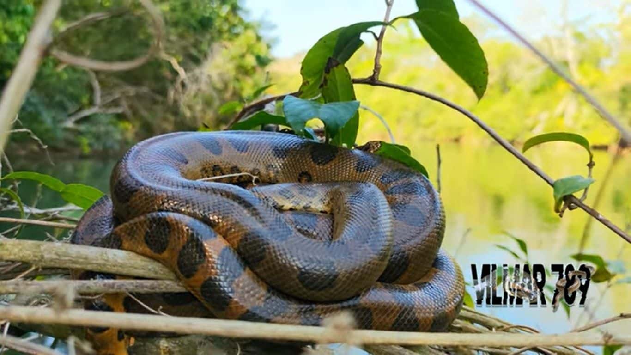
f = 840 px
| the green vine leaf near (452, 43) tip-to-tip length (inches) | 6.3 |
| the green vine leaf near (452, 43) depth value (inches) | 47.2 |
